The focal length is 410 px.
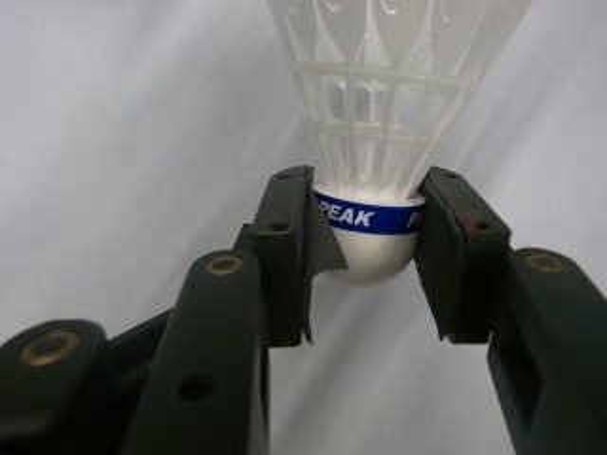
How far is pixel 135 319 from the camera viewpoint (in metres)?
0.129

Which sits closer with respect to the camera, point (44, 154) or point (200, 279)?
point (200, 279)

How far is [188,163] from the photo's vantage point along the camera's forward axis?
132 mm

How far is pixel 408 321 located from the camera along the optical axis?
127 millimetres

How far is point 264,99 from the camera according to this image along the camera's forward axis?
0.438ft

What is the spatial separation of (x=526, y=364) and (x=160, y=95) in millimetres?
126

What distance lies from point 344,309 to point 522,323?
2.66 inches

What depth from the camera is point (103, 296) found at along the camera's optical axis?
13.0 cm

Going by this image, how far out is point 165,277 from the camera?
13.0 centimetres

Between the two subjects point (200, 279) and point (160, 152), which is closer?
point (200, 279)

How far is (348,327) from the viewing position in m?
0.128

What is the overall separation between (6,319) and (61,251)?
2.5cm

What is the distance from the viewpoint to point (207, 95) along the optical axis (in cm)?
13.4

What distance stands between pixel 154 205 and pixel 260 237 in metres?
0.064

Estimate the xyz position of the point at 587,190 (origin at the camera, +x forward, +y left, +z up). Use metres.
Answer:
(0.130, -0.096, 0.013)

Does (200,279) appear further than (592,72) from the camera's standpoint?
No

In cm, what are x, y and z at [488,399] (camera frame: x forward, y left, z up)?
(12.5, -5.9, -5.5)
